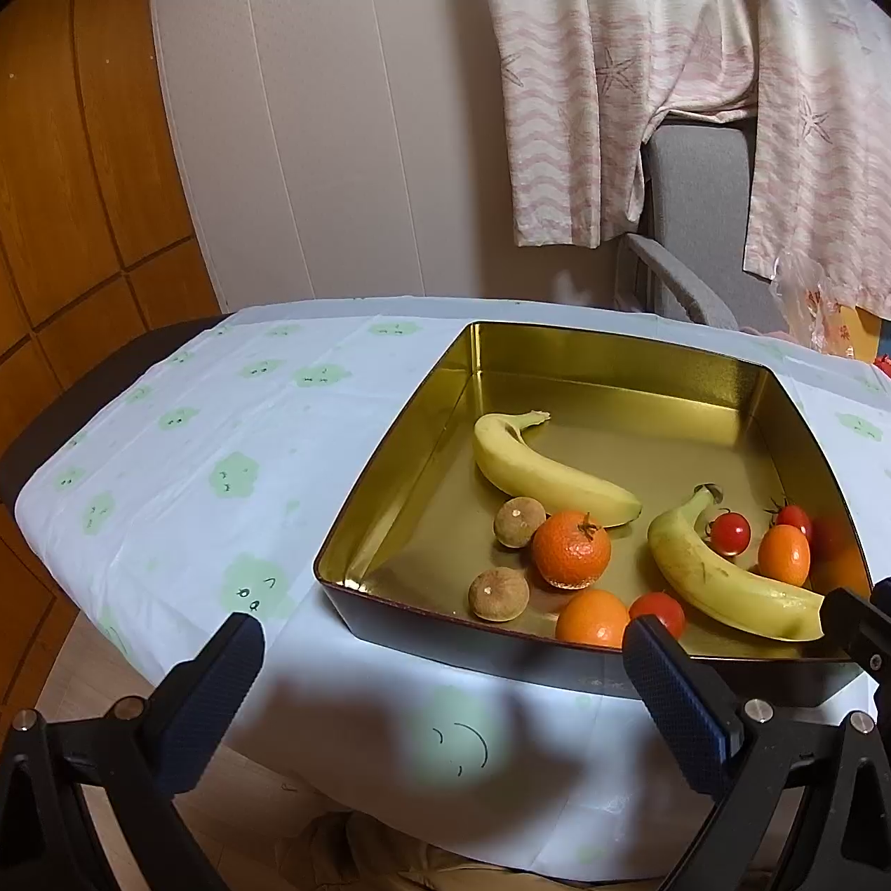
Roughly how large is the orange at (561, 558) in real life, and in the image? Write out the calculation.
Physical size ≈ 3.7 cm
Endpoints: (543, 577), (596, 524)
Size in pixels = √((596 − 543)² + (577 − 524)²) = 75 px
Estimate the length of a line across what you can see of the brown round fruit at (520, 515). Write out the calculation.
Physical size ≈ 2.9 cm
Endpoints: (501, 543), (533, 499)
Size in pixels = √((533 − 501)² + (543 − 499)²) = 54 px
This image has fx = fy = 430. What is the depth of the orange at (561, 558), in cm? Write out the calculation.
Depth = focal length × physical size / size in pixels = 430 × 3.7 / 75 = 21.2 cm
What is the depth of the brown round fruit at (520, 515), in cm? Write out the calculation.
Depth = focal length × physical size / size in pixels = 430 × 2.9 / 54 = 23.1 cm
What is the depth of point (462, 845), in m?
0.133
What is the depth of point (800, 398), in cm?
32.7
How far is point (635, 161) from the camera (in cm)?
71.4
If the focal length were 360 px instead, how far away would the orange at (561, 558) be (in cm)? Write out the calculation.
Depth = focal length × physical size / size in pixels = 360 × 3.7 / 75 = 17.8 cm
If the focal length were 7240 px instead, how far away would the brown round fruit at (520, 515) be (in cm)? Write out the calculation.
Depth = focal length × physical size / size in pixels = 7240 × 2.9 / 54 = 388.8 cm
